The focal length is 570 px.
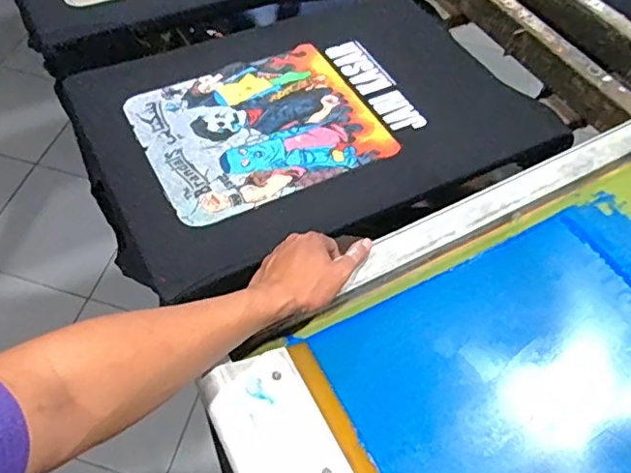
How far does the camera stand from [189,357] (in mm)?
433

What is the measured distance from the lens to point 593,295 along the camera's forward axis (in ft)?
2.10

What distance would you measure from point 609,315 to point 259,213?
1.330 feet

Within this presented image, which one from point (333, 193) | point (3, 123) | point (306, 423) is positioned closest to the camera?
point (306, 423)

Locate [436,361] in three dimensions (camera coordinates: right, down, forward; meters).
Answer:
(0.127, 0.131, 0.606)

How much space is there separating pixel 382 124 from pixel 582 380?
16.04 inches

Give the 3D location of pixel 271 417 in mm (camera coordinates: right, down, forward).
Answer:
(-41, 165, 521)

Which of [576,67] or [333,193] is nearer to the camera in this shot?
[333,193]

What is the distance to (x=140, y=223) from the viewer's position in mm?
691

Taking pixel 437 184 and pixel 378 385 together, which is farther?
pixel 437 184

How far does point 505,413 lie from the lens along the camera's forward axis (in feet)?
1.89

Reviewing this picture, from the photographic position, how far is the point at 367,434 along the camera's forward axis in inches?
22.00

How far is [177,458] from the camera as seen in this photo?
53.76 inches

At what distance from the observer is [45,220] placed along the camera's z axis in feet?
5.75

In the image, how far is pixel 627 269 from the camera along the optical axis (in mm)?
661

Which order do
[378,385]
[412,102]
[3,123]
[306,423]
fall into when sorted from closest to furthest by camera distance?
[306,423] → [378,385] → [412,102] → [3,123]

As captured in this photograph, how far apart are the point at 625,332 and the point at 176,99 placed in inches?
24.84

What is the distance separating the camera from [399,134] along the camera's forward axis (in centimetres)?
80.1

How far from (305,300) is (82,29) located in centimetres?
62.4

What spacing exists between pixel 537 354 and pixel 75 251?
57.79 inches

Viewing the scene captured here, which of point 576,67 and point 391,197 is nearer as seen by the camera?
point 391,197

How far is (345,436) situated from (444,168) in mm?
380

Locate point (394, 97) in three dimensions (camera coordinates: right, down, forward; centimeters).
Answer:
(11.7, -20.7, 84.2)
